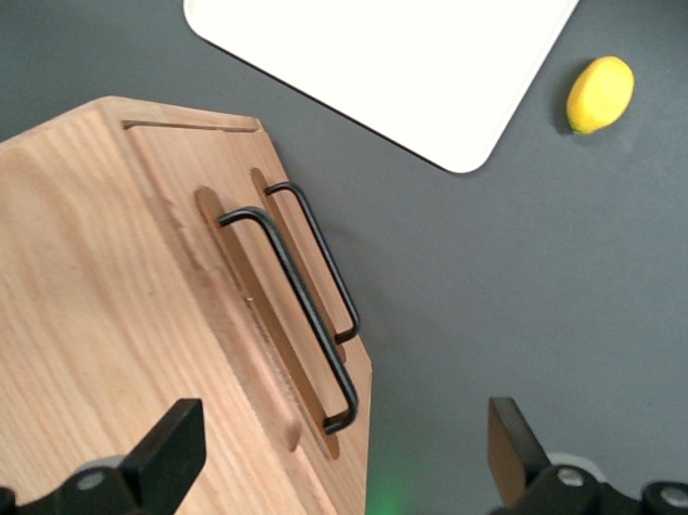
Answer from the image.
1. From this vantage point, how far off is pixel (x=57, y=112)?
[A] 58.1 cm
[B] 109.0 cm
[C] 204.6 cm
[A] 58.1 cm
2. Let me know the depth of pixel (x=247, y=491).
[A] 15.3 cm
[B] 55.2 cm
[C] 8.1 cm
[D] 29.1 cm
[D] 29.1 cm
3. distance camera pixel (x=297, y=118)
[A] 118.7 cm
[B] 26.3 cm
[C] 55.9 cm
[C] 55.9 cm
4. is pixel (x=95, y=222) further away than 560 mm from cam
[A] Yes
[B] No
[B] No
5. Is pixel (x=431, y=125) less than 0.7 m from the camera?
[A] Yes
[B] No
[A] Yes
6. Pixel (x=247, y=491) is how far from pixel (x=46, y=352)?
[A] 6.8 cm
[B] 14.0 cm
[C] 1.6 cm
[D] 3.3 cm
[B] 14.0 cm
